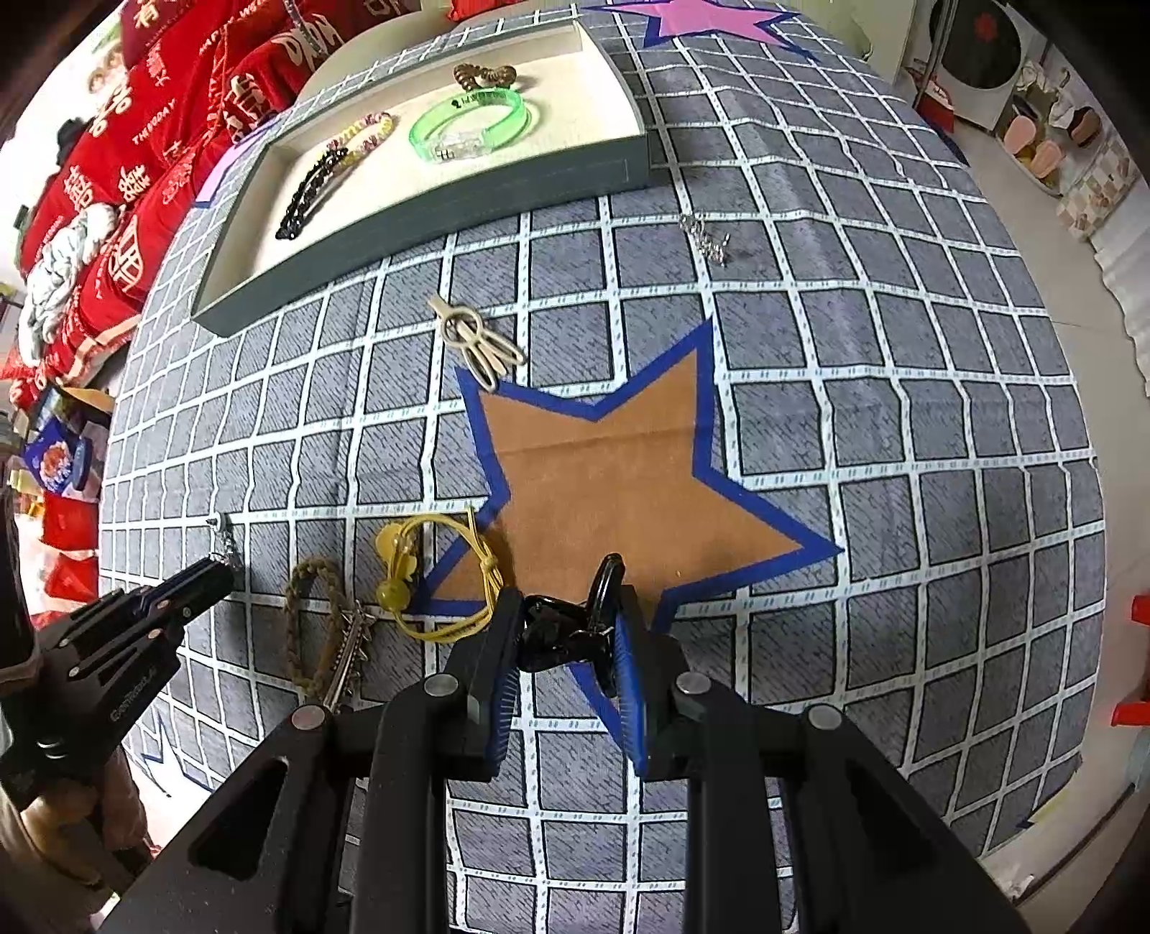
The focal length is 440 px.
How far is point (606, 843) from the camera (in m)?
0.135
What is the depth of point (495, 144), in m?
0.198
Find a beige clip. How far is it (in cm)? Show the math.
Position in the image: (475, 342)
Opposite edges: (454, 353), (486, 321)
Size in the image = √((486 − 454)² + (353 − 321)²) = 45 px
Physical size ≈ 1.9 cm
Depth = focal length × physical size / size in the image = 440 × 1.9 / 45 = 18.6 cm
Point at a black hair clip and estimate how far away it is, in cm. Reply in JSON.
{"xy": [568, 633], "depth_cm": 11.7}
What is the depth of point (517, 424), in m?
0.170
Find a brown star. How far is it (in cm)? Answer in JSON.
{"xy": [612, 475], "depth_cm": 16.0}
